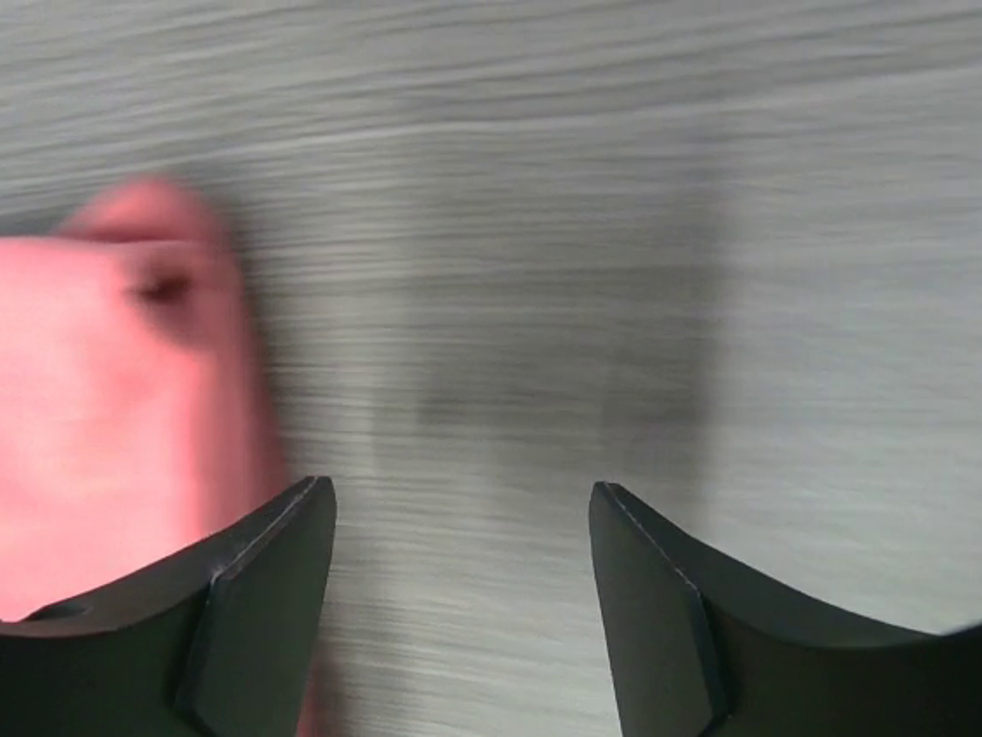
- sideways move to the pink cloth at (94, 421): 8.4 cm left
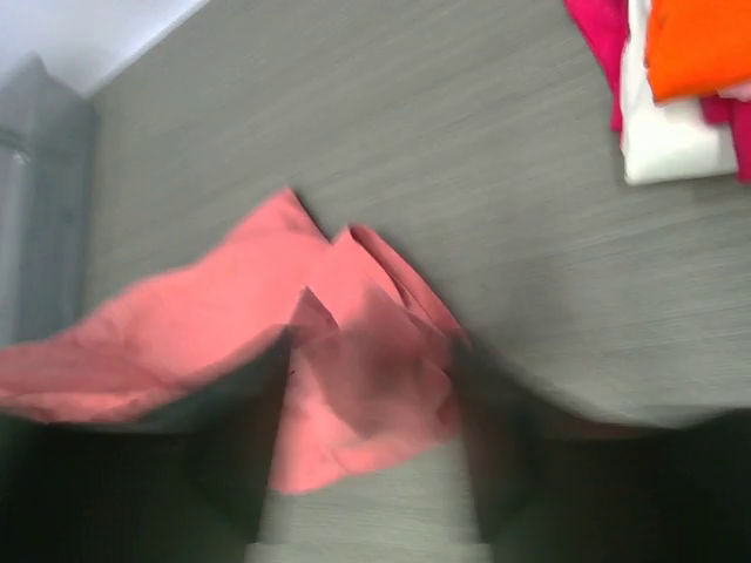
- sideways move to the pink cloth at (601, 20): 14.3 cm right
